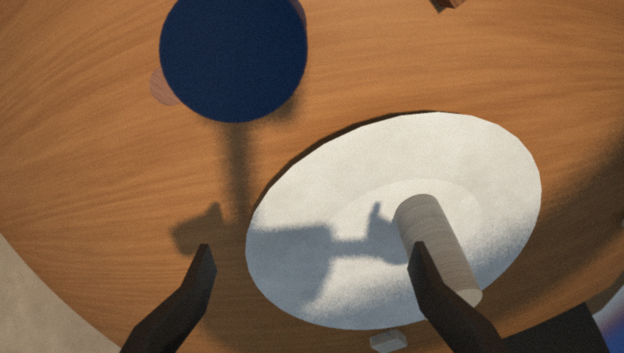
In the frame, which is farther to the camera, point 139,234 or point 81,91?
point 139,234

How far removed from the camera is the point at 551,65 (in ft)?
0.474

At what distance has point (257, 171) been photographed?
19.1 cm

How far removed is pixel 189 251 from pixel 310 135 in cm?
15.4

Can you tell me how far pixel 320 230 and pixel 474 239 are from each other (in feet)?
0.471

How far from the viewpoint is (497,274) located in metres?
0.252

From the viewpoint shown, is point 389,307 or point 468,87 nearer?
point 468,87

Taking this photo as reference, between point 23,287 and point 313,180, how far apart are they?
1.537ft

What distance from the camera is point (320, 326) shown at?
32.4 centimetres

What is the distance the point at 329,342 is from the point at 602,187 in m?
0.398

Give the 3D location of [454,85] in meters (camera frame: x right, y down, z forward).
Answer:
(0.087, -0.055, 0.158)

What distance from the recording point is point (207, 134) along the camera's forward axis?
0.572 ft

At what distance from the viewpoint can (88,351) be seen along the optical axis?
34.4 centimetres

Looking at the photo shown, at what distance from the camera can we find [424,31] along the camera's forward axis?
13.9 cm

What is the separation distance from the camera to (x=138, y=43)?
0.137m

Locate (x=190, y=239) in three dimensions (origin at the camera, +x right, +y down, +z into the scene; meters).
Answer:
(-0.103, 0.053, 0.229)

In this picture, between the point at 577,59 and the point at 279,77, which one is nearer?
the point at 279,77
